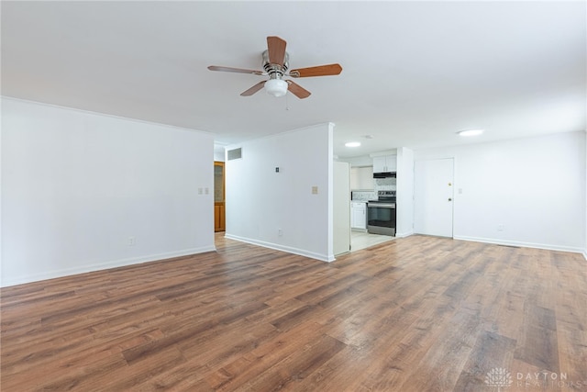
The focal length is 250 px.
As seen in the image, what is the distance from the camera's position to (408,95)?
3002 millimetres

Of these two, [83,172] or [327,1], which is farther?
[83,172]

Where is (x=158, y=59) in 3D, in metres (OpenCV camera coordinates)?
(-1.21, -1.22, 2.20)

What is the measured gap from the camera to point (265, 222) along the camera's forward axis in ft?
17.8

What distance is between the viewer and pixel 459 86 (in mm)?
2770

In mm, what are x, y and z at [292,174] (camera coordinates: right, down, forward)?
(-27, -415, 4859)

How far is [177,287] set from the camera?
312 cm

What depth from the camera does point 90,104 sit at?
340 centimetres

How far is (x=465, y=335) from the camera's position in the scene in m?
2.09

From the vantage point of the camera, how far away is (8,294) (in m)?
2.90

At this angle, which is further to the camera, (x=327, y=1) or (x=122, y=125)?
(x=122, y=125)

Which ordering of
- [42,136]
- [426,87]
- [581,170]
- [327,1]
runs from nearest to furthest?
[327,1] < [426,87] < [42,136] < [581,170]

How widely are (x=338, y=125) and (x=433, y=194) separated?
156 inches

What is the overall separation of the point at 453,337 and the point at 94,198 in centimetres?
485

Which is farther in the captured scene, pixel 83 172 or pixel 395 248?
pixel 395 248

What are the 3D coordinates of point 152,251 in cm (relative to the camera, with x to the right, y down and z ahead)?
(-248, 97, 435)

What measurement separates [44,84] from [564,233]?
8726 millimetres

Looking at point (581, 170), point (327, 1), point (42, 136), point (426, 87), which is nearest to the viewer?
point (327, 1)

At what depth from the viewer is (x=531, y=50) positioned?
204cm

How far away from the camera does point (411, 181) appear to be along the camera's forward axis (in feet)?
23.0

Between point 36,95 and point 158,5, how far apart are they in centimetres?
277

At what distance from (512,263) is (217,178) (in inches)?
281

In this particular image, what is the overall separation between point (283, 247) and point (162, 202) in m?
2.43
